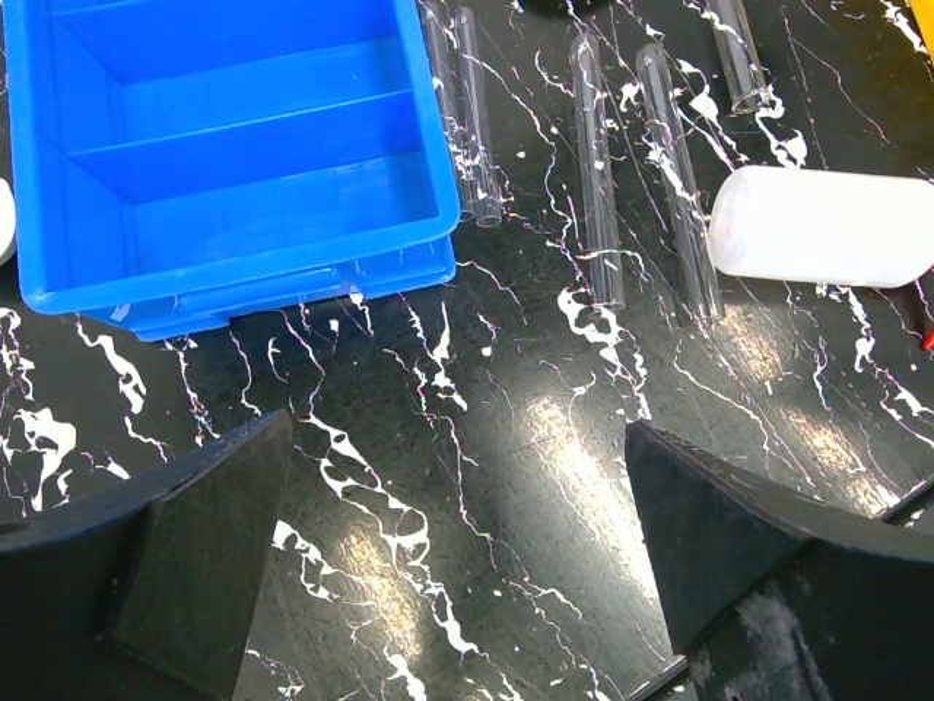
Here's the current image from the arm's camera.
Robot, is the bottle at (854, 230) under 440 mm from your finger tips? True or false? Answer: True.
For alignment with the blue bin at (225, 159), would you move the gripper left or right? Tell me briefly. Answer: From what I can see, left.
